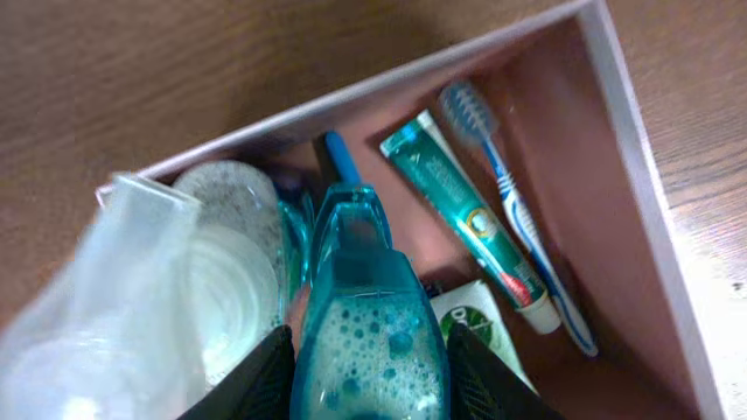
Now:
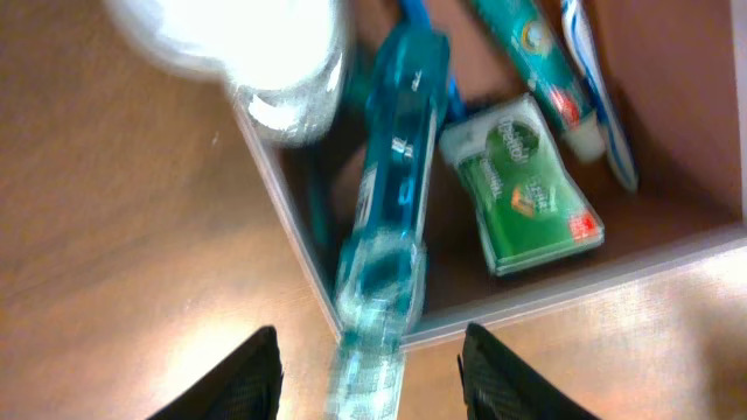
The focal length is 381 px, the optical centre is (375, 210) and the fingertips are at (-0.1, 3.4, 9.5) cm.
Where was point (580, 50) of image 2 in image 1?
[523, 230]
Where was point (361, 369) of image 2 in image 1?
out of view
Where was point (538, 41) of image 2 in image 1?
[483, 226]
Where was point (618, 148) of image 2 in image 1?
[573, 320]
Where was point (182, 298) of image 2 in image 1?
out of view
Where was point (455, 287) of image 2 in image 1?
out of view
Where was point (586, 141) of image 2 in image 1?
[541, 316]
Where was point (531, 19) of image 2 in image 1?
[475, 207]
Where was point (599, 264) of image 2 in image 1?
out of view
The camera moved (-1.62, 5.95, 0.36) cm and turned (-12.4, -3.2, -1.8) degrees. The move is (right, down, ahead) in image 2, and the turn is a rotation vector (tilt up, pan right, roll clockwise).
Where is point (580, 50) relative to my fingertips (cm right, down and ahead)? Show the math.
Match in image 1: (523, 230)
Lens distortion: small
Corrected for the turn = (523, 230) rotated by (12.4, 3.2, 1.8) degrees = (551, 152)
Disparity in y = 152 - 50 = 102 px
Pixels from centre = 152 - 210 = -58 px
Depth = (focal length * move down - pixels from centre * move ahead) / disparity = (381 * 5.95 - (-58) * 0.36) / 102 = (2266.95 - (-20.88)) / 102 = 2287.83 / 102 = 22.4 cm
Right of the camera ~ 12.2 cm
Down from the camera ~ -9.5 cm
From the fingertips = (right, down, depth) - fingertips = (12.2, -9.5, 22.4) - (-0.1, 3.4, 9.5) = (12.3, -12.9, 12.9) cm
Between the fingers? no
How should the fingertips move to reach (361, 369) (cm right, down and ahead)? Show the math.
Match in image 1: out of view, so can't triangulate
Depth by eye ~ 14.9 cm
Right of the camera = (x - centre x) * depth / focal length = (361 - 375) * 14.9 / 381 = -0.5 cm
Down from the camera = (y - centre y) * depth / focal length = (369 - 210) * 14.9 / 381 = 6.2 cm
From the fingertips = (right, down, depth) - fingertips = (-0.5, 6.2, 14.9) - (-0.1, 3.4, 9.5) = (-0.4, 2.8, 5.4) cm
Between the fingers? no
